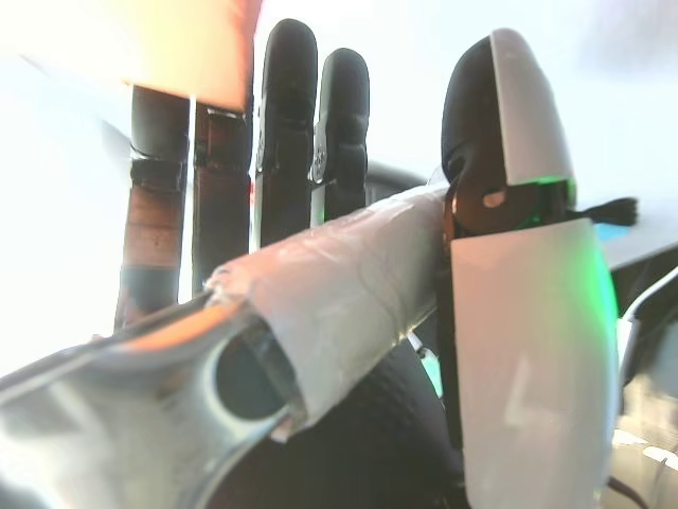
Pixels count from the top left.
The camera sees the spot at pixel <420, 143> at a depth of 28.6 centimeters.
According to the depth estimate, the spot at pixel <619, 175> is 28.2 centimeters from the camera.
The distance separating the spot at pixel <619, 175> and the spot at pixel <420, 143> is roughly 17.6 centimeters.
